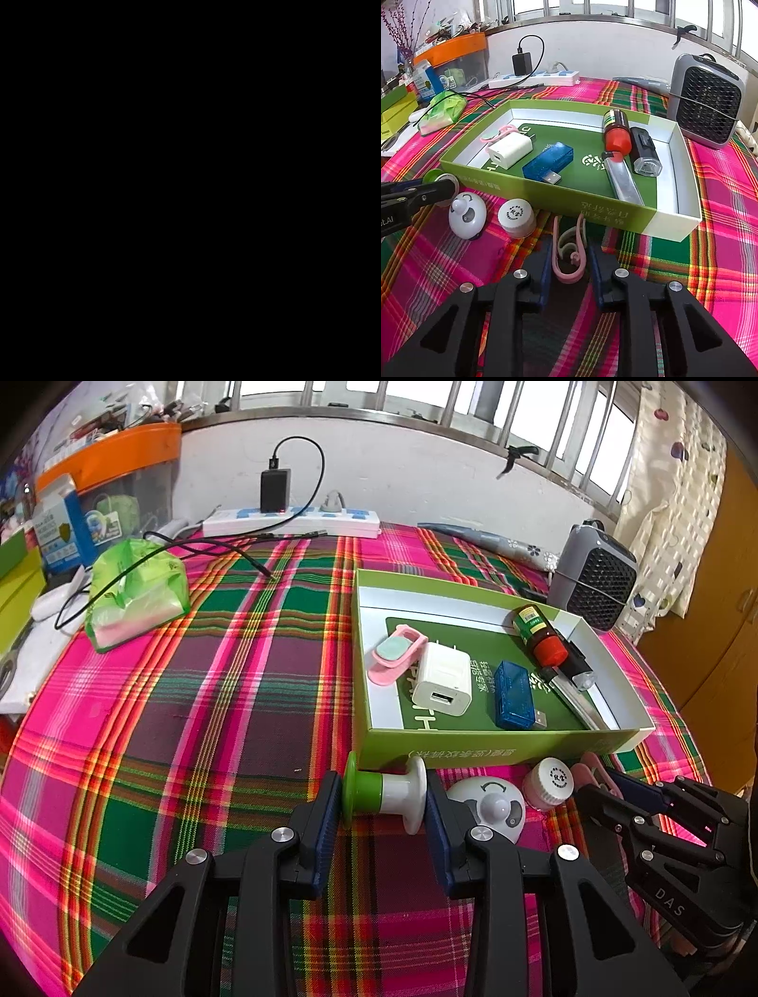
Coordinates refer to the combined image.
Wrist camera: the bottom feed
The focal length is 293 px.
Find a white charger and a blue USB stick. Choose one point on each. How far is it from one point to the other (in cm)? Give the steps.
White charger: at (443, 679), depth: about 16.0 cm
Blue USB stick: at (513, 693), depth: about 17.4 cm
Offset in the image plane: about 5.2 cm
Depth offset = 17.4 - 16.0 = 1.4 cm
Straight-line distance = sqrt(offset in the image plane^2 + depth offset^2) = sqrt(5.2^2 + 1.4^2) = 5.4 cm
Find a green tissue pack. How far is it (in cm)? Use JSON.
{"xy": [137, 589], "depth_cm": 15.2}
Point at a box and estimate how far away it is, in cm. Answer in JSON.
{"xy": [473, 746], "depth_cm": 13.0}
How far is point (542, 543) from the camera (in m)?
0.587
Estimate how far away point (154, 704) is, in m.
0.141
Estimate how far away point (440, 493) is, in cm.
48.8
